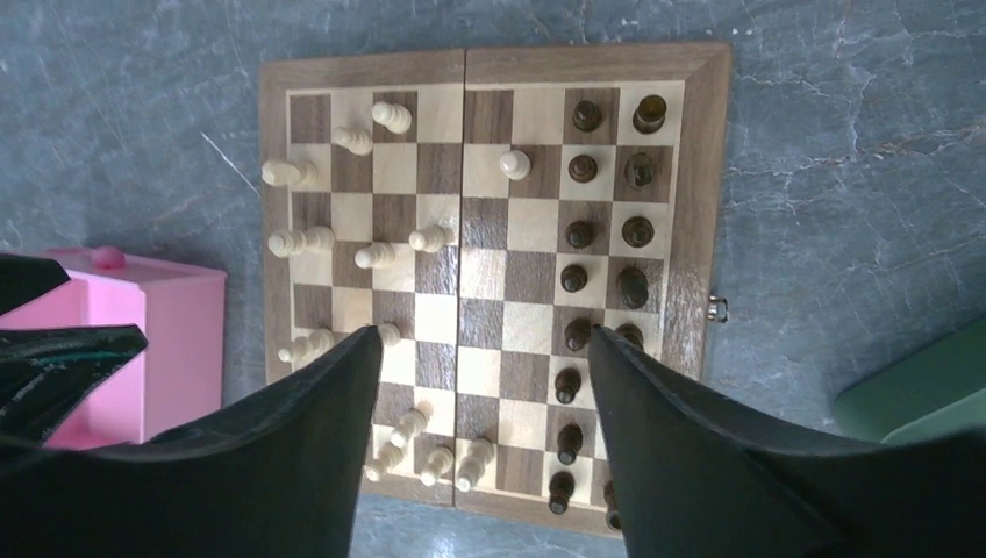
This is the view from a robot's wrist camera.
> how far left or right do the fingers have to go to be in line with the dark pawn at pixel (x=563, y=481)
right 46 millimetres
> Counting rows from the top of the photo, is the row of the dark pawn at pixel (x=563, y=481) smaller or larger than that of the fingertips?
larger
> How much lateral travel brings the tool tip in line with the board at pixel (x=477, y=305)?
left 5 millimetres
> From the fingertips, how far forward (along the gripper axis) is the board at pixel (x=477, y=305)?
102 millimetres
